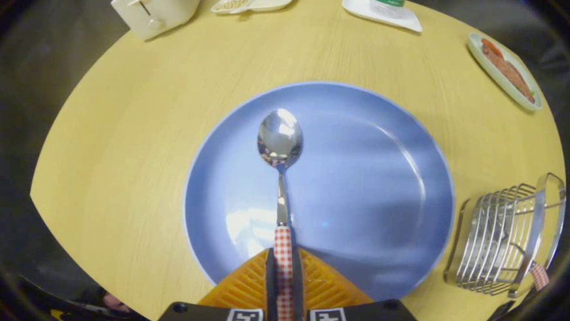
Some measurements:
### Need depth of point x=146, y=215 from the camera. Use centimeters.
18.1 cm

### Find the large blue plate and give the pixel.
x=380, y=186

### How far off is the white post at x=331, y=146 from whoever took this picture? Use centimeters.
white post not visible

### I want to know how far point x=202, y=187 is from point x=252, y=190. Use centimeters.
4.0 cm

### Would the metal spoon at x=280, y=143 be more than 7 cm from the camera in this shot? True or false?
true

